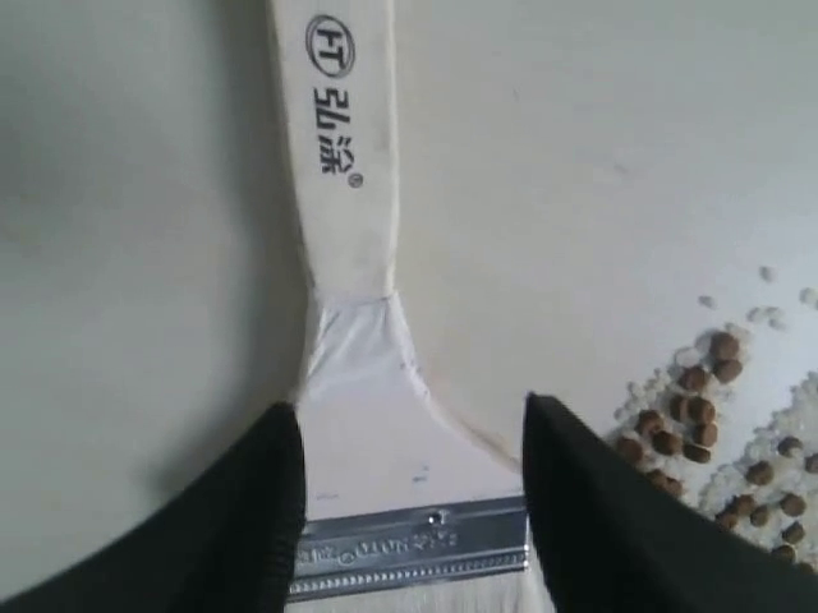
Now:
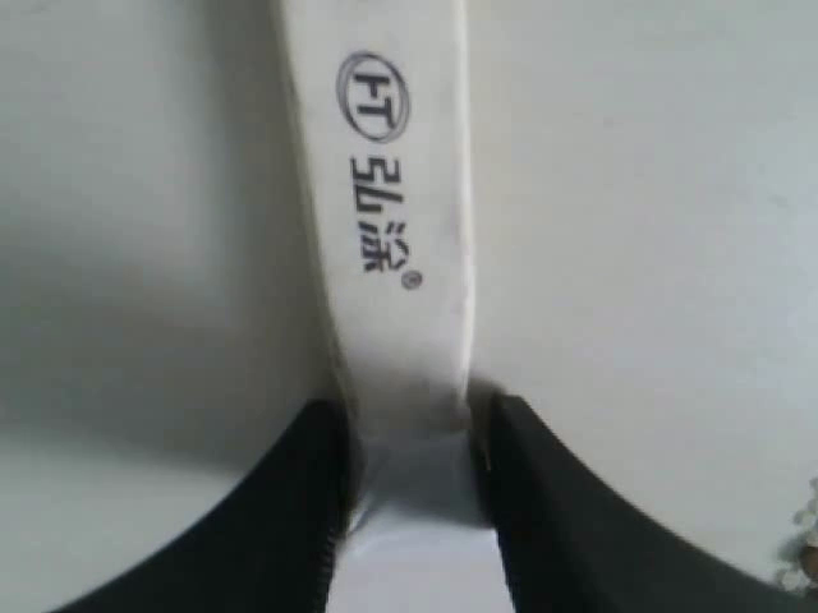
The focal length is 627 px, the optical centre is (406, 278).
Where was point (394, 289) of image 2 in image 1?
[343, 186]
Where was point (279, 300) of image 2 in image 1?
[251, 188]
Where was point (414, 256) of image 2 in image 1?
[357, 162]
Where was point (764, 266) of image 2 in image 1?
[592, 219]
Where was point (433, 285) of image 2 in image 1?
[370, 185]
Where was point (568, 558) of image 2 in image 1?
on the gripper
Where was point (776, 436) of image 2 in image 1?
[591, 349]
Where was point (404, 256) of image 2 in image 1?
[350, 162]
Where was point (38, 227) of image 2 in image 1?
[80, 99]
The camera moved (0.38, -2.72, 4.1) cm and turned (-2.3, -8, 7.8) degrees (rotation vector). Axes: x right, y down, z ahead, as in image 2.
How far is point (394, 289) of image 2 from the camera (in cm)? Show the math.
In image 1: (343, 186)
Lens distortion: small
Corrected for the turn = (343, 186) rotated by (2.3, 8, -7.8) degrees = (417, 164)
Disparity in y = 164 - 289 = -125 px
Pixels from centre = 164 - 278 = -114 px
Depth = (focal length * move down - pixels from centre * move ahead) / disparity = (627 * (-2.72) - (-114) * 4.1) / (-125) = (-1705.44 - (-467.4)) / (-125) = -1238.04 / (-125) = 9.9 cm
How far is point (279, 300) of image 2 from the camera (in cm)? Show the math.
In image 1: (251, 188)
Lens distortion: small
Corrected for the turn = (251, 188) rotated by (2.3, 8, -7.8) degrees = (328, 180)
Disparity in y = 180 - 300 = -120 px
Pixels from centre = 180 - 278 = -98 px
Depth = (focal length * move down - pixels from centre * move ahead) / disparity = (627 * (-2.72) - (-98) * 4.1) / (-120) = (-1705.44 - (-401.8)) / (-120) = -1303.64 / (-120) = 10.9 cm
